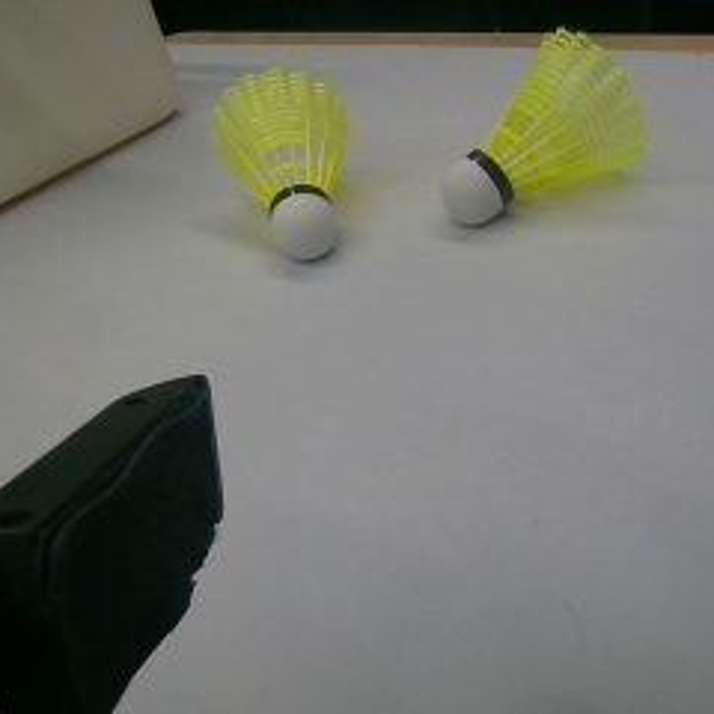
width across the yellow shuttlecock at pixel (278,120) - 52 mm
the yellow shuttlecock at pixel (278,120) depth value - 272 mm
